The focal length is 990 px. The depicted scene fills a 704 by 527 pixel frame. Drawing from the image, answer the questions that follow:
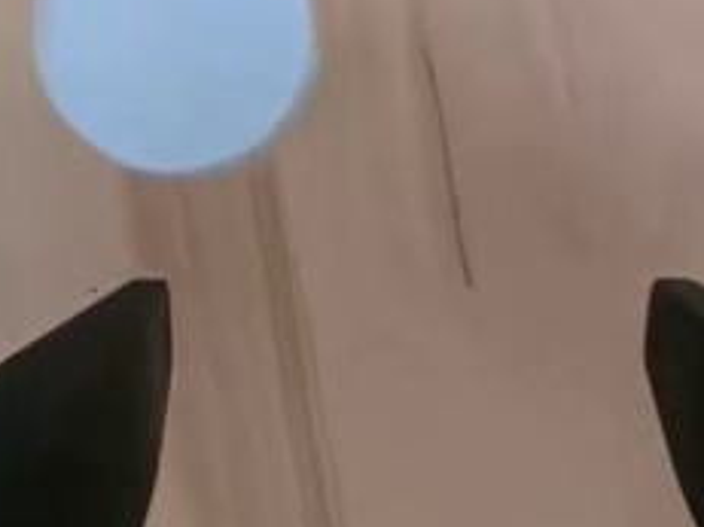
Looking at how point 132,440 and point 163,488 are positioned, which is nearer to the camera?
point 132,440

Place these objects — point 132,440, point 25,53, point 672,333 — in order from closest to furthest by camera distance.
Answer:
point 132,440, point 672,333, point 25,53

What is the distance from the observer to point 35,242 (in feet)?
0.52

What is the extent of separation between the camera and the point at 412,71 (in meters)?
0.15

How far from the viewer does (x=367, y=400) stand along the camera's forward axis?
0.527 ft

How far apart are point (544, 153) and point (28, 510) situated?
104mm

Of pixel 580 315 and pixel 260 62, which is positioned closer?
pixel 260 62

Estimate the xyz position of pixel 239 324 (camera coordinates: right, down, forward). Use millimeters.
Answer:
(-18, 9, 159)

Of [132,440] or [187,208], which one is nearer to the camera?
[132,440]

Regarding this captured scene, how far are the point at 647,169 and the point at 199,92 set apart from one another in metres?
0.09

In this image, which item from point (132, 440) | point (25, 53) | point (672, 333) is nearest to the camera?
point (132, 440)

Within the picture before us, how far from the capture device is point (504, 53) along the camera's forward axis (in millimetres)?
150

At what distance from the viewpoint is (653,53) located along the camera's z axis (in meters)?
0.15

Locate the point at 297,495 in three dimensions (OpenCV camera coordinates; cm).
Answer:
(-0.9, 3.7, 16.4)

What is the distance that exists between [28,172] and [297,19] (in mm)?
80

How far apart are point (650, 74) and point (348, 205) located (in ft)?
0.17

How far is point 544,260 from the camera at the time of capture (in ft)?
0.51

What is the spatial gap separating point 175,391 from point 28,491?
0.302ft

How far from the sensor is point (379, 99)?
152 millimetres

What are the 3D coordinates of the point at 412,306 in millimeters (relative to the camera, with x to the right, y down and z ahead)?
(10, 6, 158)

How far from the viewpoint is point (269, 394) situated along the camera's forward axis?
0.16 meters

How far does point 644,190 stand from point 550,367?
0.103ft

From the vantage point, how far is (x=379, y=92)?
0.497 ft
